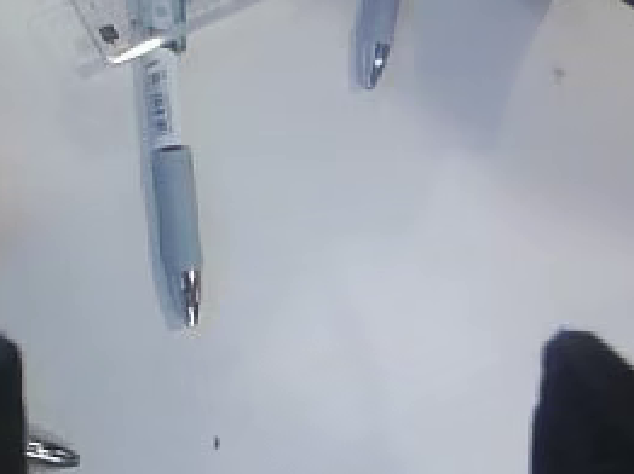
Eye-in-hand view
Tell me how far into the scene point (579,288) sits, measured from the camera. (in inches) Leave out the unit. 16.8
How far is point (388,443) from point (81,436)? (in inches) Leave out the unit. 3.9
How far is it from point (214,380) over to point (335,163)? (in inches) Leave out the unit. 3.3
Depth of point (388,443) from the viewer? (in inches) Leave out the unit. 15.2
How far into the scene is point (521,182), counting from the camera? (in inches) Leave out the unit. 16.8
Checking: how far is point (81,436) from my camera right now? (in inches) Leave out the unit. 13.7
